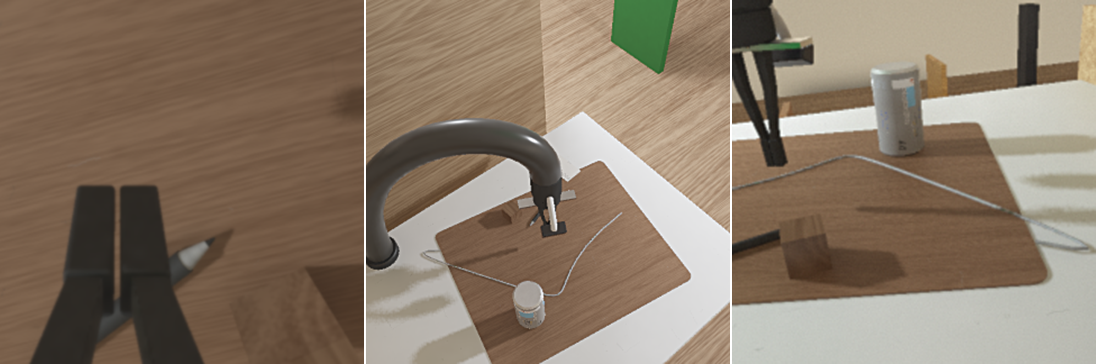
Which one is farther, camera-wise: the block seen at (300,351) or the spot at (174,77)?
block seen at (300,351)

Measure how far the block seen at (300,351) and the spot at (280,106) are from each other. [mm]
93

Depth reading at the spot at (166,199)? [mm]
177

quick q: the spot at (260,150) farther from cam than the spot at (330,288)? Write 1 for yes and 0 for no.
0

